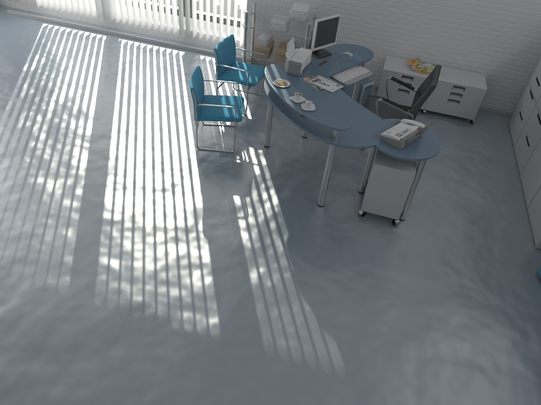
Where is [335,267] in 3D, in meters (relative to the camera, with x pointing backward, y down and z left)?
(-3.87, 0.53, -0.53)

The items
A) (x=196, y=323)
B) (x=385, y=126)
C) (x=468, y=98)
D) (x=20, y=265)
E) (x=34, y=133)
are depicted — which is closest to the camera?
(x=196, y=323)

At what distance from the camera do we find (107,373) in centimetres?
302

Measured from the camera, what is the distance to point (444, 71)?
5806 mm

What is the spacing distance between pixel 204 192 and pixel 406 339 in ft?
7.25

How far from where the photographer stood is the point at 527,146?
507 cm

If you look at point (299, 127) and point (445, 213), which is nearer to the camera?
point (299, 127)

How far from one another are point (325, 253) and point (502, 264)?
154 centimetres

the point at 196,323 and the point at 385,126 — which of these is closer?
the point at 196,323

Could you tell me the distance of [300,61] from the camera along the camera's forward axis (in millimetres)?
4677

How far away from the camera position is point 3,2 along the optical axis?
24.2 ft

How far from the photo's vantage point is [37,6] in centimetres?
705

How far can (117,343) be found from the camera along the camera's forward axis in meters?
3.18

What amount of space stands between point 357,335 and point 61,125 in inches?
149

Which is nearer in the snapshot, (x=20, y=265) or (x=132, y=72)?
(x=20, y=265)

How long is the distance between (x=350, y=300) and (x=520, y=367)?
1.26m

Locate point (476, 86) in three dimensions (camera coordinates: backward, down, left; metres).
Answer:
(-5.57, -1.38, -2.45)

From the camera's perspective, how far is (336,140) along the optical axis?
392 cm

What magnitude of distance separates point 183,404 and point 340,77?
11.5 ft

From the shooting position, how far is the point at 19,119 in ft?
16.7

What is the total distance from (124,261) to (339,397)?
75.5 inches

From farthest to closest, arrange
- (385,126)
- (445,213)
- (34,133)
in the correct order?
(34,133) → (445,213) → (385,126)

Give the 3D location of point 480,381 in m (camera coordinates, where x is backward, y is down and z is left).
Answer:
(-3.20, 1.22, -1.43)
